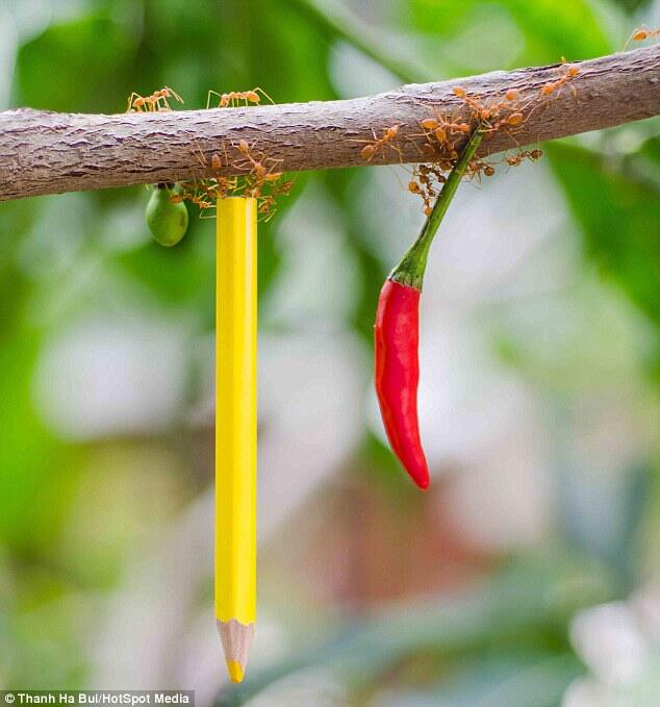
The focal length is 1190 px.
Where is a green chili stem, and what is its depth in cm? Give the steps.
Location: (433, 222)
Endpoints: (404, 282), (479, 126)
Apparent span = sqrt((479 - 404)^2 + (282 - 126)^2) = 173 px
Actual span ≈ 3.0 cm
Depth = focal length * actual span / apparent span = 1190 * 3.0 / 173 = 20.6 cm
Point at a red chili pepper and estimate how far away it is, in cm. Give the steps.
Location: (408, 332)
Endpoints: (408, 473), (474, 132)
Apparent span = sqrt((474 - 408)^2 + (473 - 132)^2) = 347 px
Actual span ≈ 6.2 cm
Depth = focal length * actual span / apparent span = 1190 * 6.2 / 347 = 21.3 cm
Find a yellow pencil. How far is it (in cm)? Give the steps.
Location: (236, 430)
Endpoints: (236, 197), (236, 680)
Apparent span = 680 - 197 = 483 px
Actual span ≈ 8.6 cm
Depth = focal length * actual span / apparent span = 1190 * 8.6 / 483 = 21.2 cm
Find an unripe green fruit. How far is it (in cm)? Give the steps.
Location: (166, 217)
Endpoints: (158, 184), (173, 245)
Apparent span = sqrt((173 - 158)^2 + (245 - 184)^2) = 63 px
Actual span ≈ 1.2 cm
Depth = focal length * actual span / apparent span = 1190 * 1.2 / 63 = 22.7 cm
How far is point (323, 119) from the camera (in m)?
0.20
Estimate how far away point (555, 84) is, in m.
0.20
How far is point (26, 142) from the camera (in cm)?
20.6
